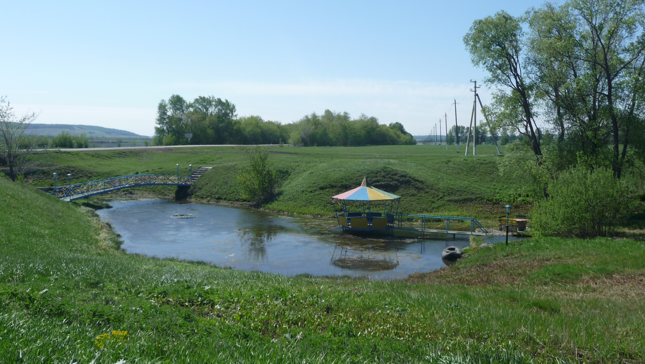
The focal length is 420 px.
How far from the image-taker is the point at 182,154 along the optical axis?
6288 cm

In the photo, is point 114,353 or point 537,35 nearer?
point 114,353

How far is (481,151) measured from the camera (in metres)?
78.2

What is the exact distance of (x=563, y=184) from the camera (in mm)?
19281

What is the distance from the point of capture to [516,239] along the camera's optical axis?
75.4 feet

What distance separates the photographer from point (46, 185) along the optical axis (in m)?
41.9

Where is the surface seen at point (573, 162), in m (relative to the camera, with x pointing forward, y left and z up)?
(25.73, -15.54, 1.23)

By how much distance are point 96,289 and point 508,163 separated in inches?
1093

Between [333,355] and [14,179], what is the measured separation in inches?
1827

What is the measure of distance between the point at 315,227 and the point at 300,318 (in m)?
21.0

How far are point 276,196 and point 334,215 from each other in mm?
7906

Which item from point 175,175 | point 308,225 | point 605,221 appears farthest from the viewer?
point 175,175

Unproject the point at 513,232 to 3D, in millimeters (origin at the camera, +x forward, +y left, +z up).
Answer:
(24953, -11478, -3022)

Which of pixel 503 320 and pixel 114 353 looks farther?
pixel 503 320

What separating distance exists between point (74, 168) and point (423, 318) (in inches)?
1984

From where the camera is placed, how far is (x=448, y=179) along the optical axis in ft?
128

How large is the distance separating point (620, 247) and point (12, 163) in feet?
151

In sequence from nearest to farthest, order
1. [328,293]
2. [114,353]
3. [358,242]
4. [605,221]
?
[114,353] → [328,293] → [605,221] → [358,242]

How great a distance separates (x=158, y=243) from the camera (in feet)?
74.4

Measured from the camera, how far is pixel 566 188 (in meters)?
18.7

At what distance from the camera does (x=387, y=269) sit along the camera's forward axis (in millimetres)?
17438

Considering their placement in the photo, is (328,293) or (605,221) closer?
(328,293)

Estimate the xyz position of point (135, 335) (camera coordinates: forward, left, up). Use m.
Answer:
(5.04, 2.27, -1.86)
